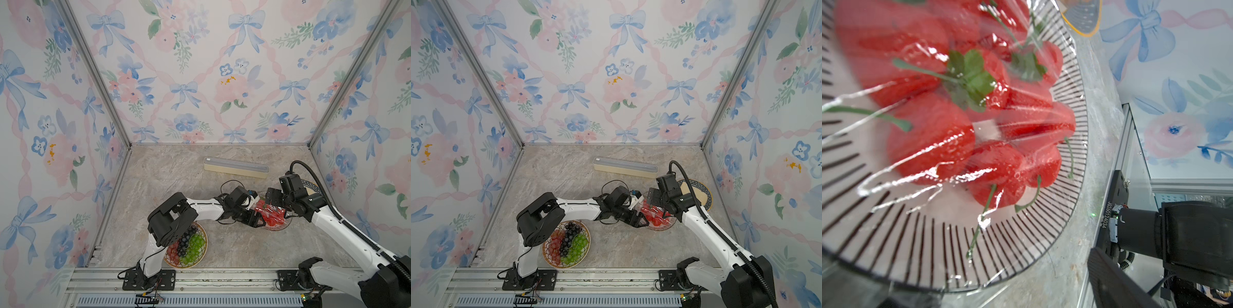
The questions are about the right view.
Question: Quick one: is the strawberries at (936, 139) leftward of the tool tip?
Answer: yes

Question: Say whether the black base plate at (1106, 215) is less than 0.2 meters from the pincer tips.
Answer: no

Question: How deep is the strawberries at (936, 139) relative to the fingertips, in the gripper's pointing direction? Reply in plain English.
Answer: The approach depth from the fingertips to the strawberries at (936, 139) is about 1.1 centimeters.

